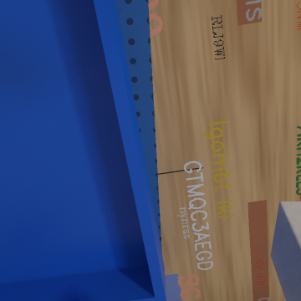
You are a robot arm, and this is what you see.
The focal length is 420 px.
> Looking at this photo, what's the depth of the tray located at (25, 146)?
23cm
> Is it more than 40cm from the camera to the spot at pixel (127, 170)? (Y/N)
N
> What's the camera depth reading for the spot at pixel (228, 21)?
20cm
> How far does the tray located at (25, 146) sit from the spot at pixel (186, 23)?
11cm
